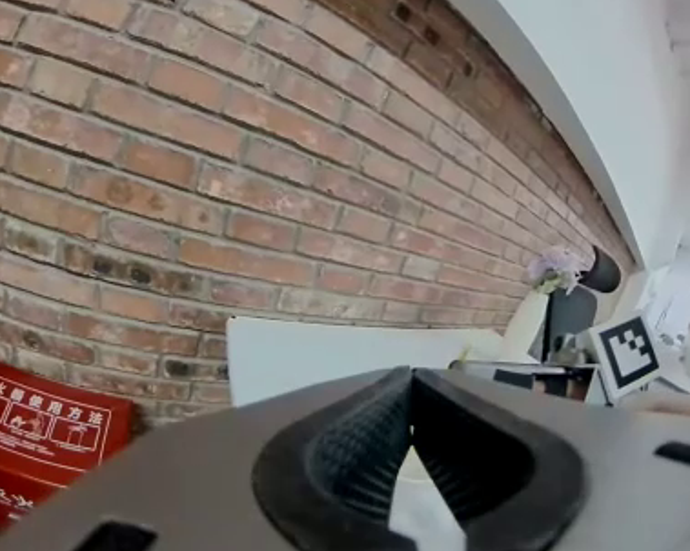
- Hey, which is nearer the camera, point (578, 251) or point (306, 15)?
= point (306, 15)
- I need to know: is point (656, 228) nearer the camera than point (337, 46) is? Return a boolean.
= false
- depth of point (474, 310)
Measure in cm. No need to be exact. Digits only.
= 80
- Roughly how much farther back than point (548, 200) is point (649, 279)? Measure in cm. No need to be exact. Digits only.
= 96
- Can you estimate how far point (306, 15) is from point (656, 228)? Measure in cm. No need to be exact. Digits only.
= 292
